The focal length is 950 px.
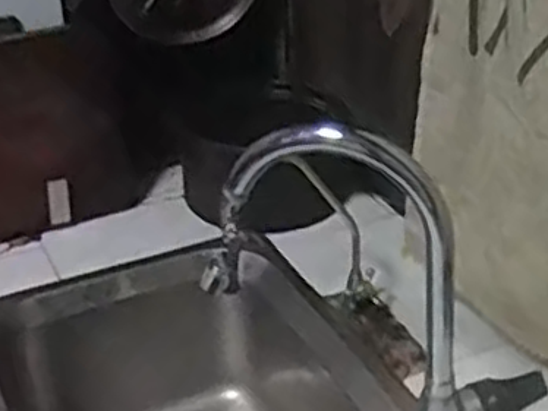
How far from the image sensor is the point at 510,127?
90.9 centimetres

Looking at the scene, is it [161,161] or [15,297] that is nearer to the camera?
[15,297]

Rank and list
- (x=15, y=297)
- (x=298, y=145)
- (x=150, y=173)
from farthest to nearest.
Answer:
(x=150, y=173) > (x=15, y=297) > (x=298, y=145)

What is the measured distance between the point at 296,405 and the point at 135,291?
0.849 ft

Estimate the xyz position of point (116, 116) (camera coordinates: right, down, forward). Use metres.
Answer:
(-0.205, -0.116, 1.241)

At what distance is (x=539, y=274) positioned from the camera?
0.919m

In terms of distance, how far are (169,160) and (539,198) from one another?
0.571 metres

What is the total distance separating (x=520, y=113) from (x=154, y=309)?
577 mm

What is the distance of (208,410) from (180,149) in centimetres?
35.2

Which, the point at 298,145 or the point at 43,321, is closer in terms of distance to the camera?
the point at 298,145

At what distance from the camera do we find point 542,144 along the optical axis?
875mm

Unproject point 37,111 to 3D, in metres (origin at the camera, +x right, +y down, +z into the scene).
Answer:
(-0.296, -0.117, 1.199)

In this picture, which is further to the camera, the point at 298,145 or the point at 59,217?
the point at 59,217

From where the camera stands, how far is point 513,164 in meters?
0.918

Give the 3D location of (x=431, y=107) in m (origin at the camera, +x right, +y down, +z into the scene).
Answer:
(0.161, -0.100, 0.963)

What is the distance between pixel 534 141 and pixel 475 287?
20.9 cm

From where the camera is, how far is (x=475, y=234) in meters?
0.999

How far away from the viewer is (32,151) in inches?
47.35

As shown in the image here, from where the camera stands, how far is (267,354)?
44.24 inches

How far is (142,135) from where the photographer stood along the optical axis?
4.126 ft

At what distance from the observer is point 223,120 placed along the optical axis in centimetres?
130.6

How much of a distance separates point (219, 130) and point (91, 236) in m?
0.225

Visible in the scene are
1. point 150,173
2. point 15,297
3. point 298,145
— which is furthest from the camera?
point 150,173
